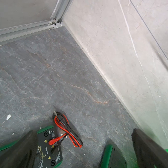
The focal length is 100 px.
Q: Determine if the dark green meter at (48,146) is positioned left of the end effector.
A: yes
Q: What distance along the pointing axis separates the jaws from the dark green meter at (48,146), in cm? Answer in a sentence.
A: Along the tool axis, the dark green meter at (48,146) sits beyond the tool tip by 7.2 centimetres.
